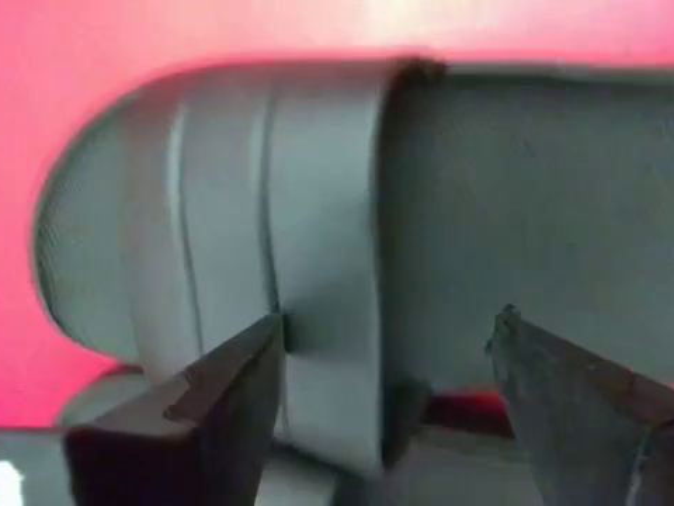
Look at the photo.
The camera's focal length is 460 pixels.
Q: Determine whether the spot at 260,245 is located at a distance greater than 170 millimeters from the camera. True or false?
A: False
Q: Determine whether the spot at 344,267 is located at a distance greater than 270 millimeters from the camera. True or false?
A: False
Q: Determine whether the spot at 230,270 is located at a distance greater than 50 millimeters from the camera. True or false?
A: True
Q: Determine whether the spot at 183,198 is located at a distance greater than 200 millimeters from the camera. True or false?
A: False
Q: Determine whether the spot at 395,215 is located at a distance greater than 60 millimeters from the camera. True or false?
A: True
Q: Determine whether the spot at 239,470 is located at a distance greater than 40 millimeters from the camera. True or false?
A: True
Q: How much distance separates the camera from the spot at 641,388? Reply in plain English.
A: Measured from the camera, the spot at 641,388 is 67 millimeters away.
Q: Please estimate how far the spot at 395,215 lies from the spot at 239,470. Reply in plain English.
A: The estimated distance from the spot at 239,470 to the spot at 395,215 is 88 millimeters.
